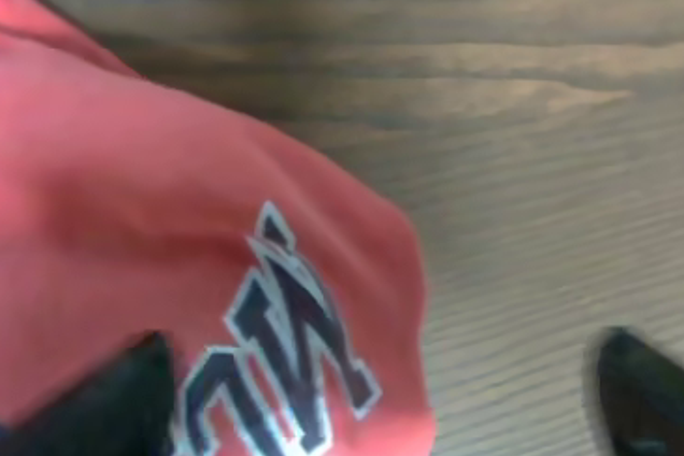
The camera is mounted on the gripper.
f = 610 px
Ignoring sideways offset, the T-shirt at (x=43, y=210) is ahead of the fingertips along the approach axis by 64 millimeters.
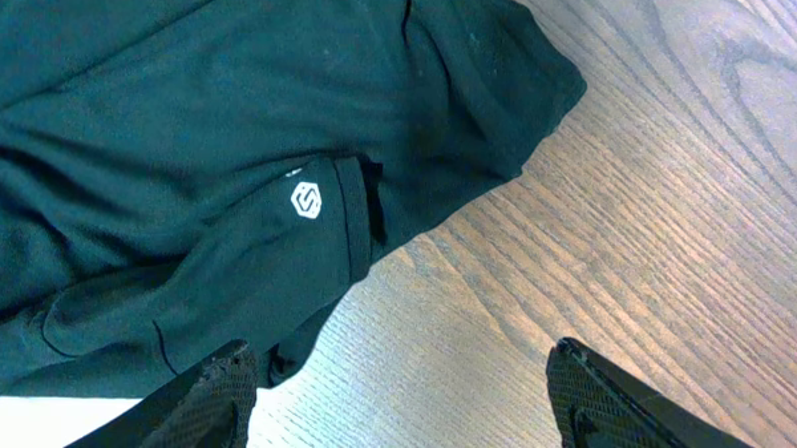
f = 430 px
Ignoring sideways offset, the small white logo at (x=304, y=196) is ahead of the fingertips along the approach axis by 137 millimeters.
